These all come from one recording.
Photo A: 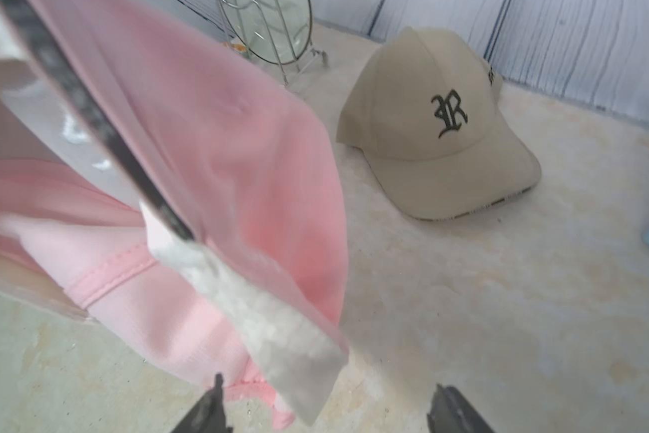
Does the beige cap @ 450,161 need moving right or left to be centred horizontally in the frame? Left.
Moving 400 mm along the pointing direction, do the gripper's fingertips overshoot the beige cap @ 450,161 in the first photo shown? Yes.
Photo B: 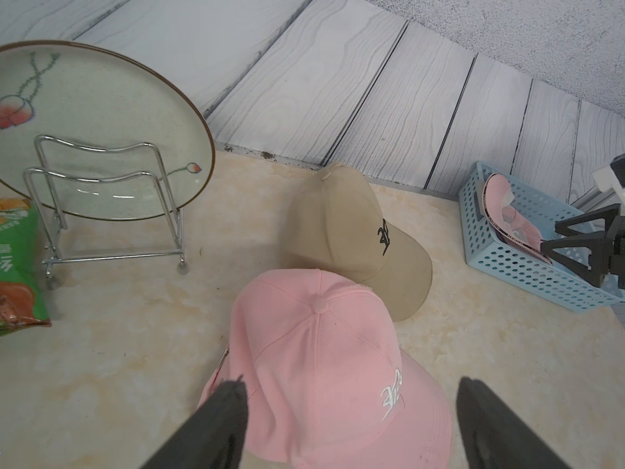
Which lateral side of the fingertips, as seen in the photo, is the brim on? Right.
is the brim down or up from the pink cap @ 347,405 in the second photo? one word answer Up.
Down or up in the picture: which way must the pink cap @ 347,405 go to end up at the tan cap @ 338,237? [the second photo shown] Up.
